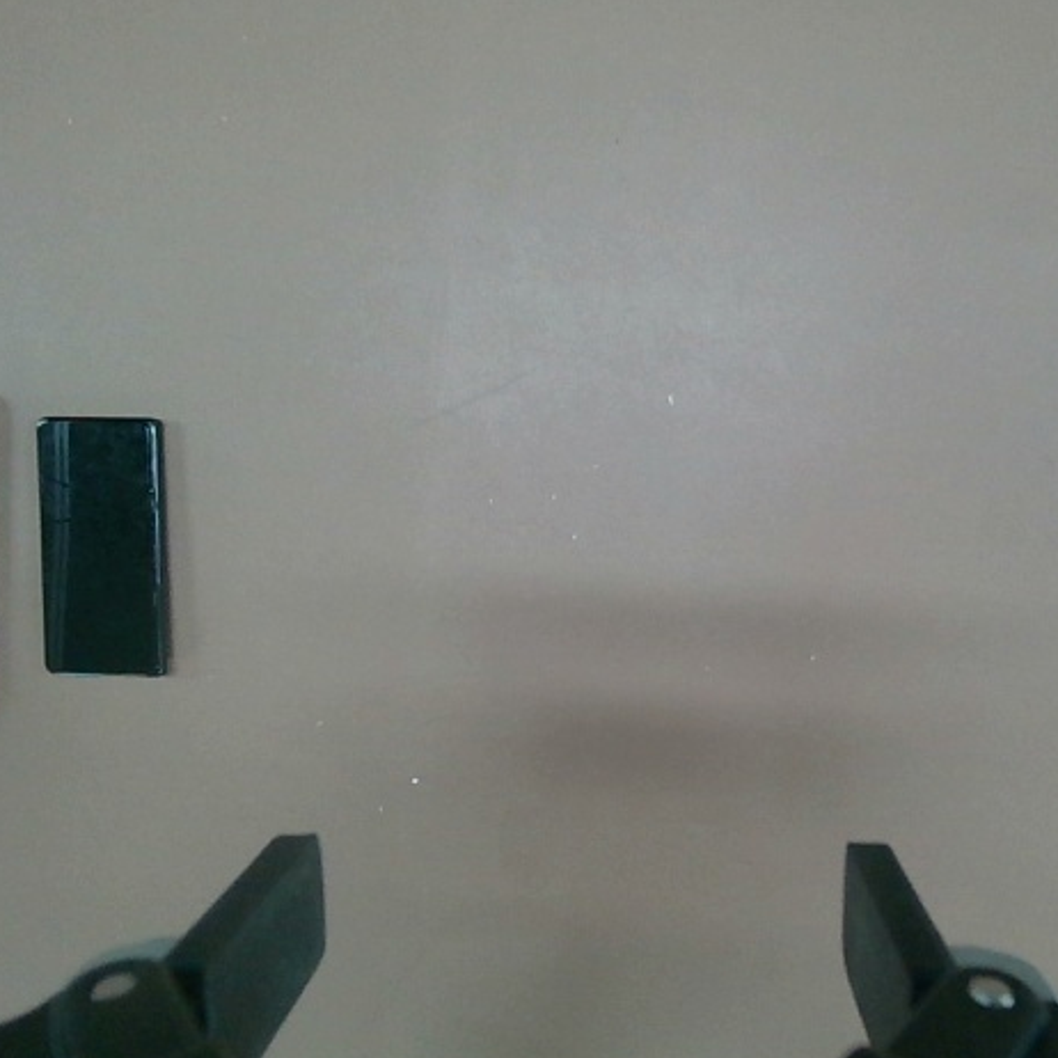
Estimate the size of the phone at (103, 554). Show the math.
True span ≈ 15.8 cm
Edge pixels: (99, 418), (108, 675)
Span in the image = √((108 − 99)² + (675 − 418)²) = 257 px
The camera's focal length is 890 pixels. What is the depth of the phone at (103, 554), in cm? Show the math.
Distance = focal length × true span / span in the image = 890 × 15.8 / 257 = 54.7 cm
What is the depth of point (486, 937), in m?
0.564
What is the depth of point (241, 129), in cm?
51.7
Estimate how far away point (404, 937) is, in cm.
56.4
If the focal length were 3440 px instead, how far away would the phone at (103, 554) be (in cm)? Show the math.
Distance = focal length × true span / span in the image = 3440 × 15.8 / 257 = 211.5 cm
